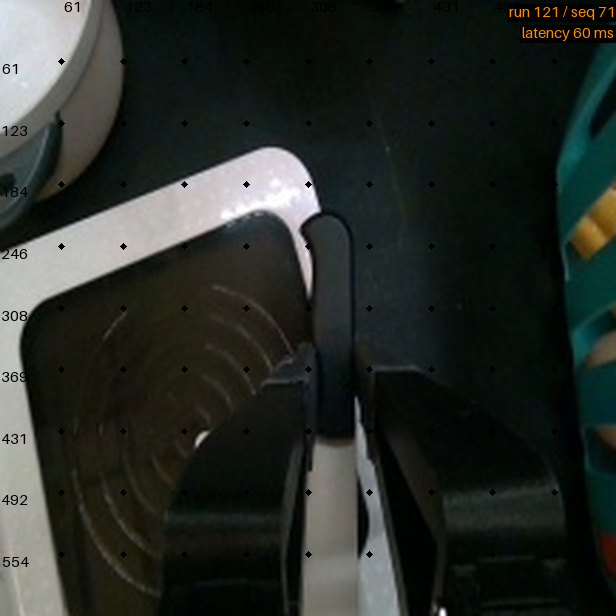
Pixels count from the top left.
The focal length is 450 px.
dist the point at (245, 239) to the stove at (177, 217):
1.2 in
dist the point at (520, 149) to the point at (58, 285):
8.9 in
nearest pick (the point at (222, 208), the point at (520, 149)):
The point at (222, 208)
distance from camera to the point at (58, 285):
7.3 in
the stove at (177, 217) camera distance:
7.7 in
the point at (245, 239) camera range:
7.7 in
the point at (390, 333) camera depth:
8.1 in
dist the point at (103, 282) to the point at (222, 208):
2.2 in
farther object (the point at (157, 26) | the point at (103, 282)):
The point at (157, 26)
